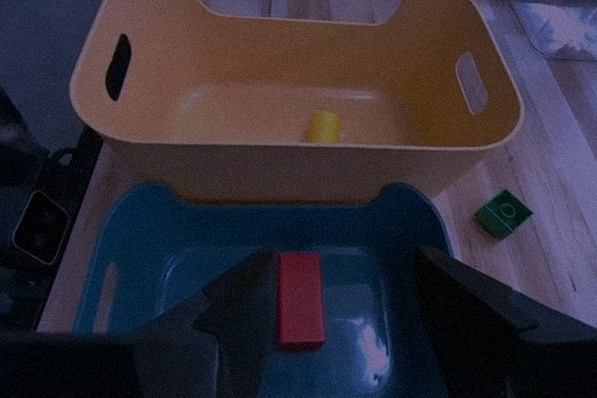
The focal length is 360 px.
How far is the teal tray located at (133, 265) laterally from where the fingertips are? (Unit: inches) left: 4.8
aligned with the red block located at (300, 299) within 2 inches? no
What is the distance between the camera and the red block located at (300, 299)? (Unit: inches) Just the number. 9.4
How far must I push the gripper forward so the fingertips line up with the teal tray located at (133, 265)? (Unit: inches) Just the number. 3.9
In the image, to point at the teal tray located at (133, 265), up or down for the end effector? down
